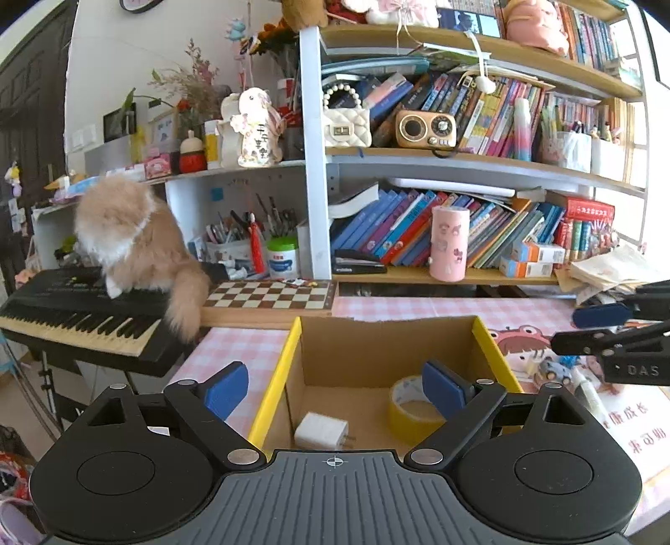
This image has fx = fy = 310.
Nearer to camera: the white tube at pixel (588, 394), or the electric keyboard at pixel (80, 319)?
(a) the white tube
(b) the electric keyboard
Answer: a
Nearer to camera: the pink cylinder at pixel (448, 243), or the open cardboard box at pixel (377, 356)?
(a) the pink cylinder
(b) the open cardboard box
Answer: b
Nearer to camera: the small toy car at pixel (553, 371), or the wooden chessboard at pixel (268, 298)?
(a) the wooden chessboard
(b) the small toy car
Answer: b
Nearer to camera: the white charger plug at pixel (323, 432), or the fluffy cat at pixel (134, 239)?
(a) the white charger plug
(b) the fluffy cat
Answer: a
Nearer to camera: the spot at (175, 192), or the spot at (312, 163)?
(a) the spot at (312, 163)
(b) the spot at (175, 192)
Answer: a
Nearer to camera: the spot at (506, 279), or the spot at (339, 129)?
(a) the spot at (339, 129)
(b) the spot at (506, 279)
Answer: a
